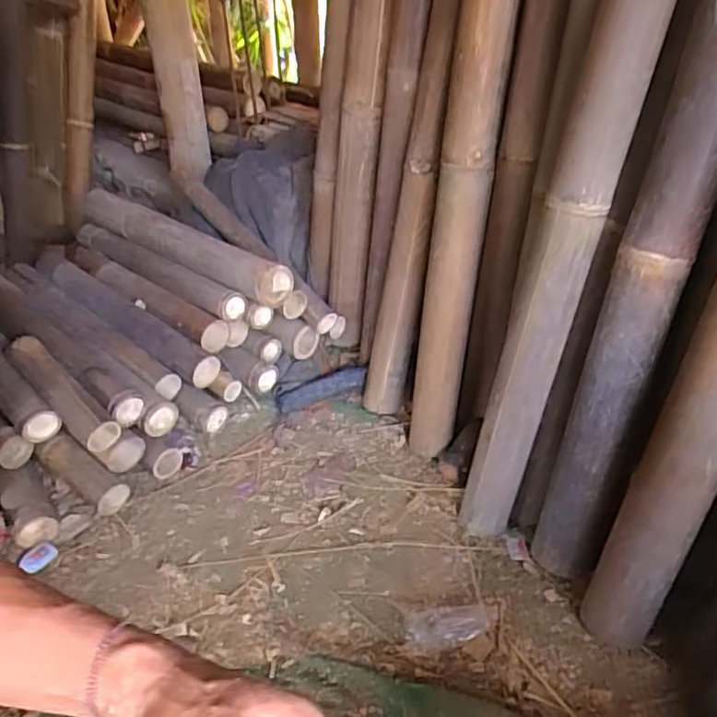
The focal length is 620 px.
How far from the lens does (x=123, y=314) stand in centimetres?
119.8

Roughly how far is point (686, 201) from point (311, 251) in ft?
2.724

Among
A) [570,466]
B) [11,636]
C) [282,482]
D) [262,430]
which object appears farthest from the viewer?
[262,430]

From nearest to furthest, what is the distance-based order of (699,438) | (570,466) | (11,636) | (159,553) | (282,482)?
(11,636) < (699,438) < (570,466) < (159,553) < (282,482)

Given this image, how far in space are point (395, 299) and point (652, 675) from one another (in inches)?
27.26

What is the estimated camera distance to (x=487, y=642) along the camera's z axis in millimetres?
805

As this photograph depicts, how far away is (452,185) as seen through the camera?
0.902 m

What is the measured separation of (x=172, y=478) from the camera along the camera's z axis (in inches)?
40.72

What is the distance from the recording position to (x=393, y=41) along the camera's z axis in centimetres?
101.9

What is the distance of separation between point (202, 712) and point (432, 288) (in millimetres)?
821

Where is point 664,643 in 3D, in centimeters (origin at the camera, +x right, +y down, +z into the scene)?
(39.6, 37.0, 80.2)

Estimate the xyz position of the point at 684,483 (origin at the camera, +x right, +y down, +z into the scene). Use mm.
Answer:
(352, 135, 668)

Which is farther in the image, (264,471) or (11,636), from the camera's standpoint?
(264,471)

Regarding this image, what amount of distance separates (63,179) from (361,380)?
3.895 feet

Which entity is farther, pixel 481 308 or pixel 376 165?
pixel 376 165

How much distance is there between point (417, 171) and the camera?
1018 mm

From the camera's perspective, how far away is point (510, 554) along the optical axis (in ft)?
2.978

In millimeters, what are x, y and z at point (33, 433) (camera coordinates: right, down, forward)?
(-504, 117, 960)

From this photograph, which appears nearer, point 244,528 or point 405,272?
point 244,528

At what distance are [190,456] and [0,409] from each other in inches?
11.97

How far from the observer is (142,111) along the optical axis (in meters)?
2.013

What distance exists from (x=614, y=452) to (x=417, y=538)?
320 mm

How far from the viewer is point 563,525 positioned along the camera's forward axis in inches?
33.21
